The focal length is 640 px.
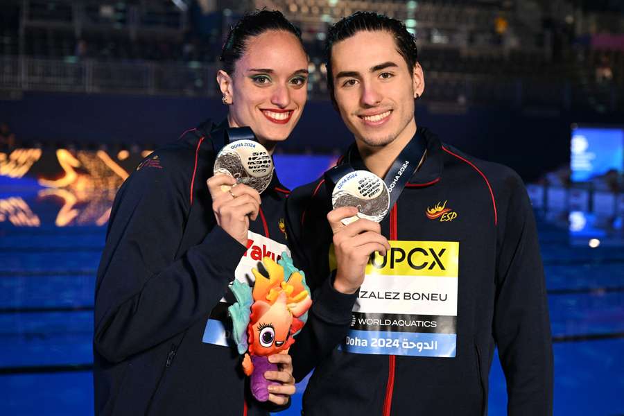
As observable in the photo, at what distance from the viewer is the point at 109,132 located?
1452 centimetres

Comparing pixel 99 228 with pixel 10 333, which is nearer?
pixel 10 333

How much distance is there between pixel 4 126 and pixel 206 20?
614 cm

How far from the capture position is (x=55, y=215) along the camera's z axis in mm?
9492

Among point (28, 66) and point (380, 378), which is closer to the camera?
point (380, 378)

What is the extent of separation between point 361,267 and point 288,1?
17.2m

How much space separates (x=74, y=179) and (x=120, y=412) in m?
13.2

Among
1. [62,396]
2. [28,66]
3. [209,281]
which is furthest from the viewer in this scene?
[28,66]

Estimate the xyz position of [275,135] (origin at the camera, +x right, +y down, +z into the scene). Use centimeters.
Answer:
(-10, -19, 168)

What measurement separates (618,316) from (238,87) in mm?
4182

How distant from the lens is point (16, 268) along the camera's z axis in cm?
613

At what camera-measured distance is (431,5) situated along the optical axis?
732 inches

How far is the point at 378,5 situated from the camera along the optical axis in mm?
17984

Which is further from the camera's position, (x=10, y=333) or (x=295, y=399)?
(x=10, y=333)

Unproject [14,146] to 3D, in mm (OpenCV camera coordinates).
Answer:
(-6049, -1246, 13016)

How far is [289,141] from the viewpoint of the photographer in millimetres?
15281

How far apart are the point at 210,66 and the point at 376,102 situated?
43.6ft

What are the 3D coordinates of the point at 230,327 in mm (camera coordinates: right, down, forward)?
(-191, 280, 1502)

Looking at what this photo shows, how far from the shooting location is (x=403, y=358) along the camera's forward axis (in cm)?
150

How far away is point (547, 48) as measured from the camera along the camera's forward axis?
61.4 ft

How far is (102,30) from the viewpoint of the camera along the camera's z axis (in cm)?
1617

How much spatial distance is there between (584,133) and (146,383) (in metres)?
16.6

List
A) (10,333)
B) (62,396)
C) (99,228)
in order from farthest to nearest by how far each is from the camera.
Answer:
(99,228), (10,333), (62,396)
